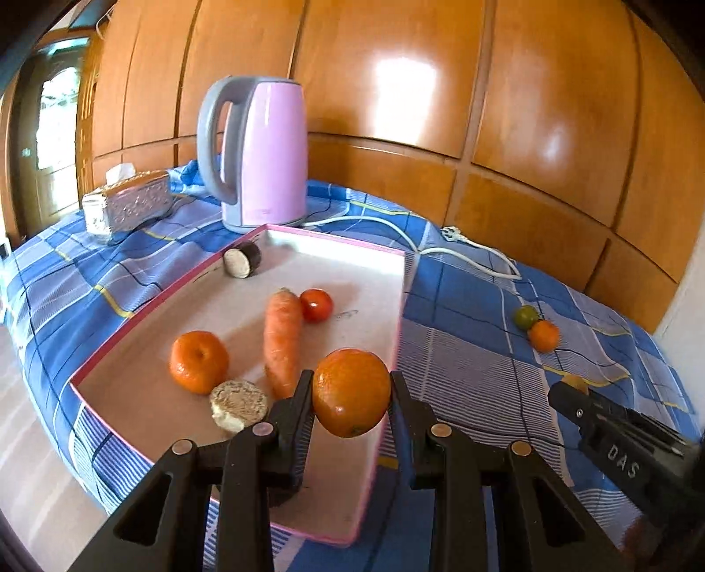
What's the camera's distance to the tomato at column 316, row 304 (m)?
0.219 metres.
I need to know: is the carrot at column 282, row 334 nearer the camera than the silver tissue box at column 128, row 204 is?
Yep
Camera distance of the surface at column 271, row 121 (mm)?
The depth is 295 millimetres.
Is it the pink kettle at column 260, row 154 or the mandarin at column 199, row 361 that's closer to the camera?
Looks like the mandarin.
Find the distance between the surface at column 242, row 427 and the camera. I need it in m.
Somewhere near 0.120 metres.
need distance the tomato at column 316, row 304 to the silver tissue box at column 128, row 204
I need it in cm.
approx 41.9 centimetres
